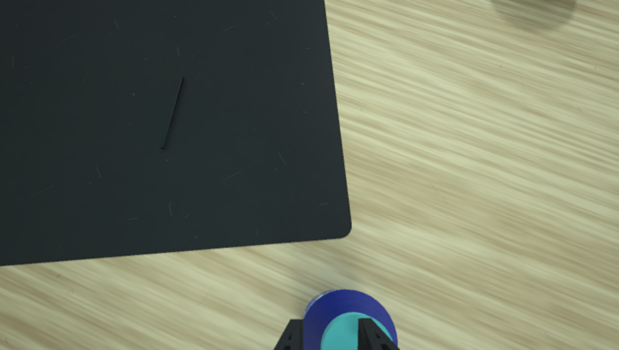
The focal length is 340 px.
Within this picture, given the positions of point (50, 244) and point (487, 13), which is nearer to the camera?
point (50, 244)

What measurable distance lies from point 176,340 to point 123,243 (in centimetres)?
8.5

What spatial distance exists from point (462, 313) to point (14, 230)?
35.0 cm

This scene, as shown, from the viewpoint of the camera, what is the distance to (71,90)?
1.010 ft

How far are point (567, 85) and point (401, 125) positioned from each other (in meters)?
0.162

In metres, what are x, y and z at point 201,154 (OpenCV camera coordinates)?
(-0.092, -0.018, 0.289)

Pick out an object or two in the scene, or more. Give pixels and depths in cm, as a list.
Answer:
- bottle (342, 324): 14.2 cm

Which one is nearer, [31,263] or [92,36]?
[31,263]

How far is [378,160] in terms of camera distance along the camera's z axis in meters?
0.289

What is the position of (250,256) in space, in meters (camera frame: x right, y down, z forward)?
(-0.046, 0.063, 0.263)

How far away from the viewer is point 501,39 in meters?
0.330

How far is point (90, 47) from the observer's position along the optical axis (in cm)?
32.3

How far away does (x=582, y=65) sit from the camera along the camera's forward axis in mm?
321

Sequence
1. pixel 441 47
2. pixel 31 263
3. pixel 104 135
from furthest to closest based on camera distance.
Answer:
pixel 441 47, pixel 104 135, pixel 31 263

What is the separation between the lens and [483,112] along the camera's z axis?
30.4cm

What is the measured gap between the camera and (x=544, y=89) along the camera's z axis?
31.3 centimetres

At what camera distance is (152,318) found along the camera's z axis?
0.248 meters

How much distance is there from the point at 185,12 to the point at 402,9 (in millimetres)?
217
